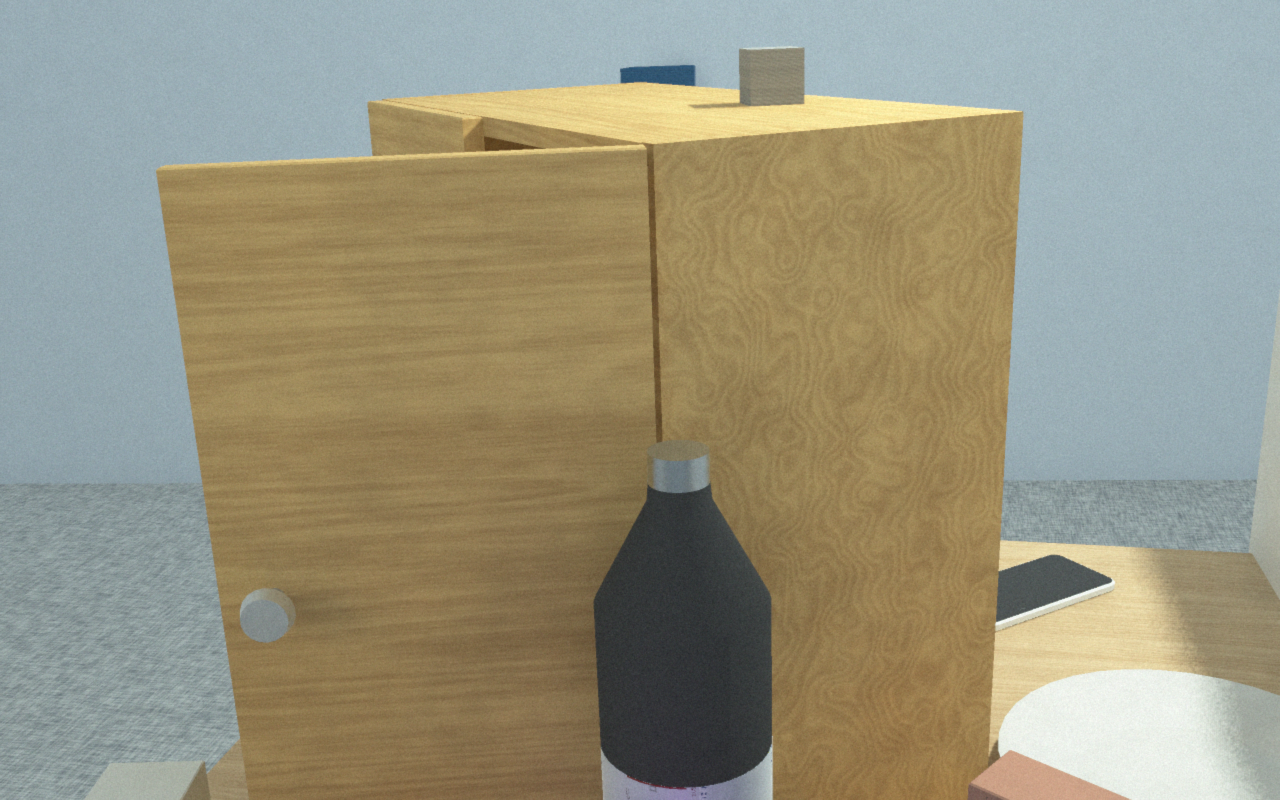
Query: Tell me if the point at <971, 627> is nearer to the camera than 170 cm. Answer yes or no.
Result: yes
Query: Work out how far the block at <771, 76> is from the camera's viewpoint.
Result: 81.7 cm
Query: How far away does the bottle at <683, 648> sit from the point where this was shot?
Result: 58.1 cm
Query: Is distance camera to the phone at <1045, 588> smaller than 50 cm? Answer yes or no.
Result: no
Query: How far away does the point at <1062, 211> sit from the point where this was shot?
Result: 343.7 cm
